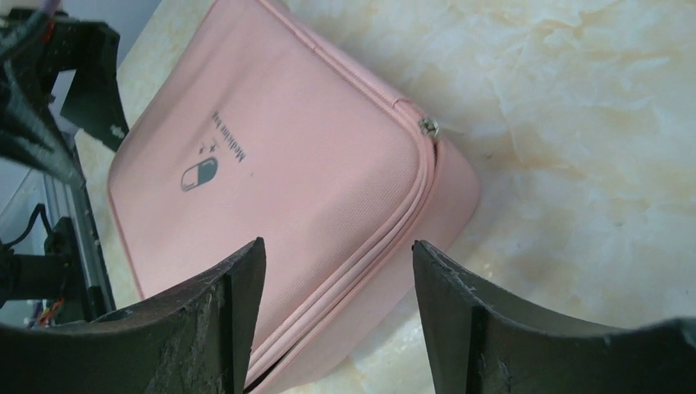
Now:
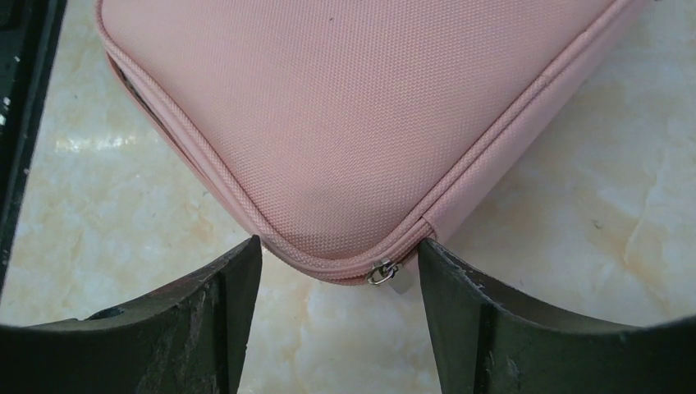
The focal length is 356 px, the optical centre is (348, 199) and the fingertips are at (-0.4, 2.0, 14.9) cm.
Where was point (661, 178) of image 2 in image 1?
[500, 93]
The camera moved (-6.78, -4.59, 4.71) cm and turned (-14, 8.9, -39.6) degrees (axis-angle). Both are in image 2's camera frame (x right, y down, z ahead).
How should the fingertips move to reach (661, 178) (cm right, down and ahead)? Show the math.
In image 1: (500, 93)
Lens distortion: small
Corrected for the turn = (500, 93) rotated by (14, -8.9, 39.6) degrees = (510, 116)
Shift in x = 510 − 661 = -151 px
Pixels from centre = 510 − 348 = 162 px
Depth = (focal length × move right − pixels from centre × move ahead) ÷ shift = (356 × (-6.78) − 162 × 4.71) ÷ (-151) = (-2413.68 − 763.02) ÷ (-151) = -3176.7 ÷ (-151) = 21.0 cm
Right of the camera ≈ 18.8 cm
Down from the camera ≈ -1.3 cm
From the fingertips = (right, down, depth) − fingertips = (18.8, -1.3, 21.0) − (-0.4, 2.0, 14.9) = (19.2, -3.3, 6.1) cm
Between the fingers? no
